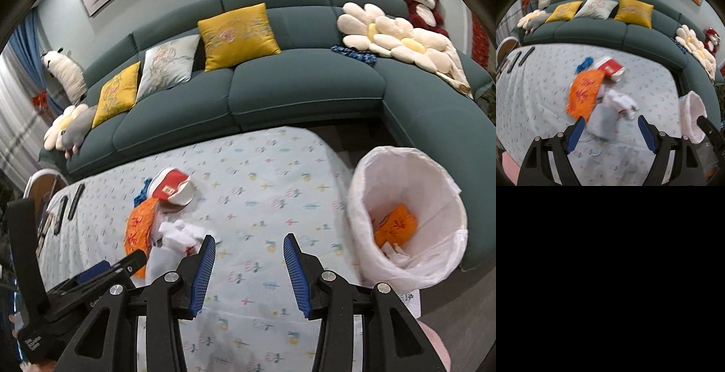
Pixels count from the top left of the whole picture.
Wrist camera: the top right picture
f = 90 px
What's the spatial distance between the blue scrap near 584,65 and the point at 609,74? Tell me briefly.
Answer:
Roughly 9.9cm in a straight line.
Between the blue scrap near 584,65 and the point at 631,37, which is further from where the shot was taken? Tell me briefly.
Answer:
The point at 631,37 sits farther back.
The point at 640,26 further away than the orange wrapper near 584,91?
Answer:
yep
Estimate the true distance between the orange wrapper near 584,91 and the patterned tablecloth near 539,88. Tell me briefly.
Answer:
~19.2cm
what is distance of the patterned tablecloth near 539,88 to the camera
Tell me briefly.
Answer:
About 23.5cm.
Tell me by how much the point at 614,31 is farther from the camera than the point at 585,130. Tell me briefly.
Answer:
By about 41.3cm.
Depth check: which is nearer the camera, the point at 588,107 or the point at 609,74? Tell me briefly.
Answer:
the point at 588,107
